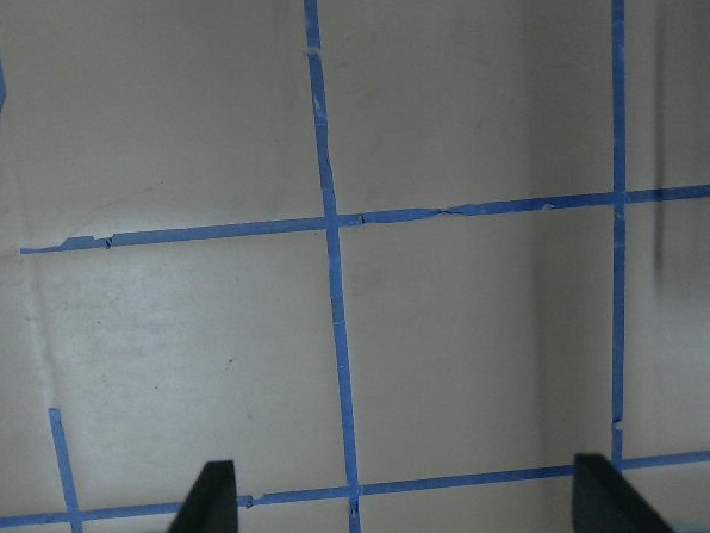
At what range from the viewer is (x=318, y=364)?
47.0cm

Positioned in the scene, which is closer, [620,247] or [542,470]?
[620,247]

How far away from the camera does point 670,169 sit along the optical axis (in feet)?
1.479

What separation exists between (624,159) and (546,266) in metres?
0.106

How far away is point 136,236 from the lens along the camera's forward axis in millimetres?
448

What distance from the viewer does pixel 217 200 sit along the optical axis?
0.445 meters

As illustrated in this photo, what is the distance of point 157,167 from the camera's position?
1.441ft

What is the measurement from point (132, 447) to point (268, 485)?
0.122m

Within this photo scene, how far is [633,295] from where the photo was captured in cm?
46.8

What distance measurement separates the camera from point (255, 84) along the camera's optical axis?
1.413 ft

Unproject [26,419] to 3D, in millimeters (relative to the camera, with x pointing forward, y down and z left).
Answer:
(471, 130, 279)

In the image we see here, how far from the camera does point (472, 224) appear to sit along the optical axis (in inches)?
17.87

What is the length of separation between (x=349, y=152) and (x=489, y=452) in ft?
0.942

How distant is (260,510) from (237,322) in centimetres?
17.3

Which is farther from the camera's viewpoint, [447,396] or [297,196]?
[447,396]

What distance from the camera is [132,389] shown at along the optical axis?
1.539ft

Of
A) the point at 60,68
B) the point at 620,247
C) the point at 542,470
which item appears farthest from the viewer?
the point at 542,470

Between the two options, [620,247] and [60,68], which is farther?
[620,247]

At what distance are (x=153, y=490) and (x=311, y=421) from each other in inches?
6.01

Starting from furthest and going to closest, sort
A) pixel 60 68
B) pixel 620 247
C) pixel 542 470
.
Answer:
pixel 542 470, pixel 620 247, pixel 60 68

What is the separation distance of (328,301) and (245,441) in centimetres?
14.4

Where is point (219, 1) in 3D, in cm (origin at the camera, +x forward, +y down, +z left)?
(42.0, -20.0, 10.2)

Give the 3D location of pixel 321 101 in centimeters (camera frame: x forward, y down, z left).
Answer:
(43.4, -12.9, 2.7)
